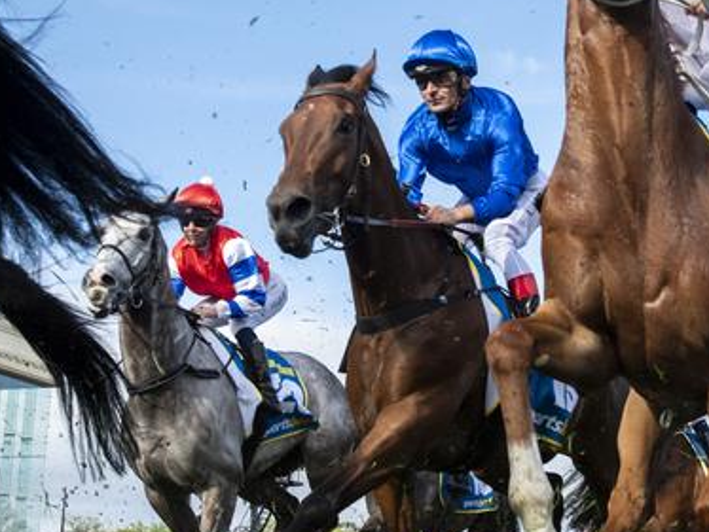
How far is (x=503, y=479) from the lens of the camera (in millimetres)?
7094

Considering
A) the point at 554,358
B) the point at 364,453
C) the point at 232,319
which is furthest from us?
the point at 232,319

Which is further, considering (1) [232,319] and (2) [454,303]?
(1) [232,319]

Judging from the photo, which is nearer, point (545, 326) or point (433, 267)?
point (545, 326)

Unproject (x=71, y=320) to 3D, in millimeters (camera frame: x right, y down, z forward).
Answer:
(-1330, 258, 6054)

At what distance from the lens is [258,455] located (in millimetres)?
9528

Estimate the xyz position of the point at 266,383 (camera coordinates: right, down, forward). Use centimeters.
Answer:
(-64, 86, 950)

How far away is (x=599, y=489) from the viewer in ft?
23.9

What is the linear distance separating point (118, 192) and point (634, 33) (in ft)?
6.48

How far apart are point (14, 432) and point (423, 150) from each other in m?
49.7

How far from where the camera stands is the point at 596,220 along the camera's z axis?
4.29m

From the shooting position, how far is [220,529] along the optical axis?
834 cm

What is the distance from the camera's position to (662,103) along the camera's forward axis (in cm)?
440

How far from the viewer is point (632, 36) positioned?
4424 mm

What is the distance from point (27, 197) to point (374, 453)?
2.83 metres

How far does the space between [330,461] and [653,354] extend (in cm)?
665

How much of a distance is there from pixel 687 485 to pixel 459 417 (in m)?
3.75

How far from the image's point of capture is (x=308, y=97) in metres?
6.29

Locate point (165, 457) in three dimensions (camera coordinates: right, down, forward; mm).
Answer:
(-1226, 1245, 8402)

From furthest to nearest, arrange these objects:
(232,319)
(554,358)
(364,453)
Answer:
(232,319) → (364,453) → (554,358)

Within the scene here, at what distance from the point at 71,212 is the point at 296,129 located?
9.28 ft

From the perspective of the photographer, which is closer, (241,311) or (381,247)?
(381,247)

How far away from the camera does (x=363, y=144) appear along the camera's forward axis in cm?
631
